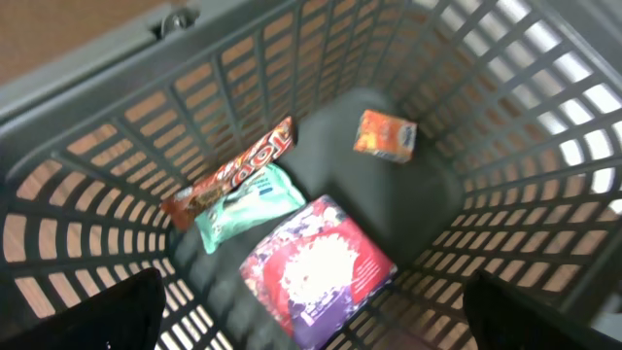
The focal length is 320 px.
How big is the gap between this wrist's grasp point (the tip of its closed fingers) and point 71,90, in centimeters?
15.3

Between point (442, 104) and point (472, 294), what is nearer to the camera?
point (472, 294)

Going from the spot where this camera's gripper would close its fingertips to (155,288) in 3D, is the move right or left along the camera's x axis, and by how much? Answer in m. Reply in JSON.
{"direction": "left", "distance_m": 0.046}

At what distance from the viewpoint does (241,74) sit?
9.30 inches

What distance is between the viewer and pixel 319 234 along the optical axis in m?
0.340

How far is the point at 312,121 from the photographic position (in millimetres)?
426

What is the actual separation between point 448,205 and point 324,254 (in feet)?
0.635

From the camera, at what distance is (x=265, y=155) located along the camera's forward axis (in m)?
0.368

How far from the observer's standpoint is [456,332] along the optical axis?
240 millimetres

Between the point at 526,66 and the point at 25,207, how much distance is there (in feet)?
1.264

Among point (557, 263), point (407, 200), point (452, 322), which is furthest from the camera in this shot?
point (407, 200)

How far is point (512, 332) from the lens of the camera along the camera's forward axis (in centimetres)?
7.4

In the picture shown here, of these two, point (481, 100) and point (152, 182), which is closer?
point (152, 182)

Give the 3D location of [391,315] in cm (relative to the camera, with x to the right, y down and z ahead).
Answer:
(7.9, 14.2, 32.0)

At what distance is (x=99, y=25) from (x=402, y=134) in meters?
0.452

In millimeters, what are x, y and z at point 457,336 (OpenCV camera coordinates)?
(108, 121, 235)

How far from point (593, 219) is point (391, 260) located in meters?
0.206

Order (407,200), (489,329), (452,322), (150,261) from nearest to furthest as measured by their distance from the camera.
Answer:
(489,329)
(452,322)
(150,261)
(407,200)

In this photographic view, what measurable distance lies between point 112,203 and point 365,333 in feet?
0.866

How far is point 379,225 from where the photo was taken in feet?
1.326

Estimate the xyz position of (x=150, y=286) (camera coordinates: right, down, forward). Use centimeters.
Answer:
(-4.6, 3.1, 8.9)

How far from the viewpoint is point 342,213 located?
35.7 cm

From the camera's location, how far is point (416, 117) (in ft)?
1.409

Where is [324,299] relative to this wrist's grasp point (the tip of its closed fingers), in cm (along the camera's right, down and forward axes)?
(1.1, 9.4, 22.8)

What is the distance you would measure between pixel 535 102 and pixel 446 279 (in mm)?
188

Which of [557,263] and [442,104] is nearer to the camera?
[557,263]

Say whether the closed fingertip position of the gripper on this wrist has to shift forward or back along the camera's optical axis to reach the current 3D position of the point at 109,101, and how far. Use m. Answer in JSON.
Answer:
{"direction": "forward", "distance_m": 0.076}
